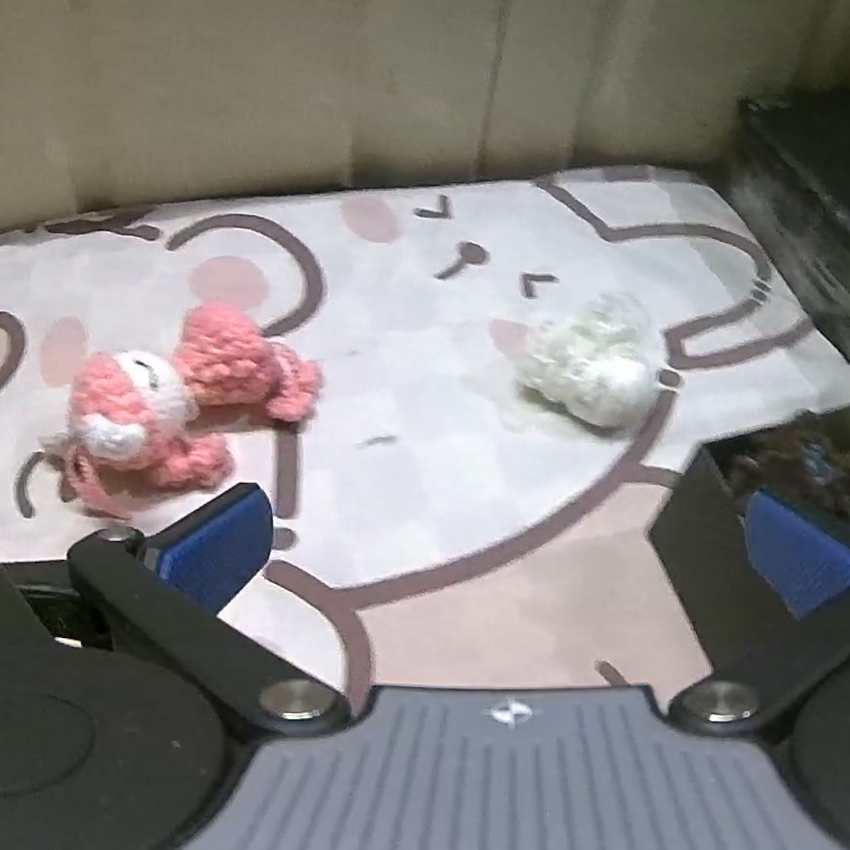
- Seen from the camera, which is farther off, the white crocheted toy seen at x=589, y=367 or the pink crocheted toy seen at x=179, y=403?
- The white crocheted toy
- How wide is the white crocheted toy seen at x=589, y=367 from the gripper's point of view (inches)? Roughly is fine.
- Approx. 3 in
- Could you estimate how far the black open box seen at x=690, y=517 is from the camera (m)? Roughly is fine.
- Approx. 0.29 m
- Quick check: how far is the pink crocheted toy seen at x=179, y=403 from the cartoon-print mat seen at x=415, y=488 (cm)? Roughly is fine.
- Approx. 12 cm
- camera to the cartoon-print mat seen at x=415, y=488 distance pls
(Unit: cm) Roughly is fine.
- Approx. 33 cm
